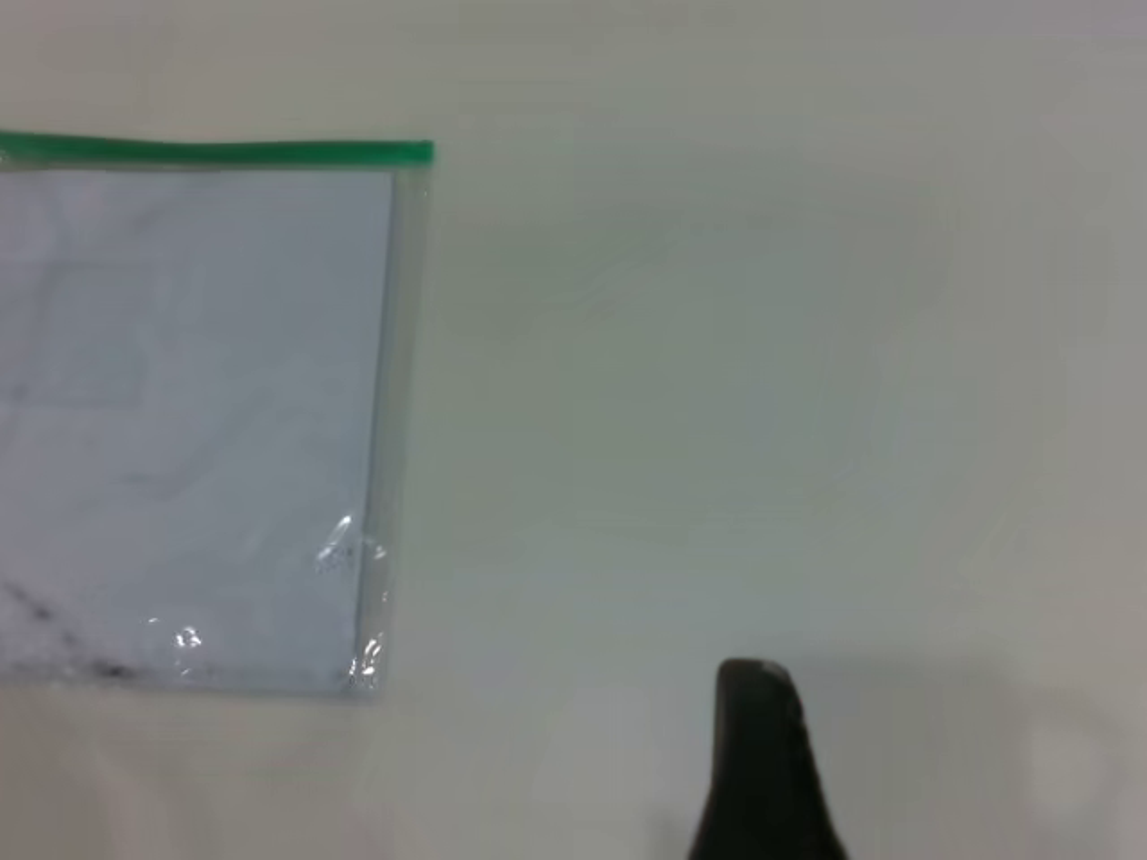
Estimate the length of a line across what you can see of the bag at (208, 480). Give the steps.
Actual size ~ 23.9 cm
Opposite edges: (204, 690), (216, 144)
Size in the image = sqrt((216 - 204)**2 + (690 - 144)**2) = 546 px
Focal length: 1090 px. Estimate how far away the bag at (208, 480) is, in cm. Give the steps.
Distance = focal length * actual size / size in the image = 1090 * 23.9 / 546 = 47.7 cm
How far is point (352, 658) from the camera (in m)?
0.425
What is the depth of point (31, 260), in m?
0.480
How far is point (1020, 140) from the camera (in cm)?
46.5
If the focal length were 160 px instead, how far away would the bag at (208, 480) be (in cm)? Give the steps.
Distance = focal length * actual size / size in the image = 160 * 23.9 / 546 = 7.0 cm
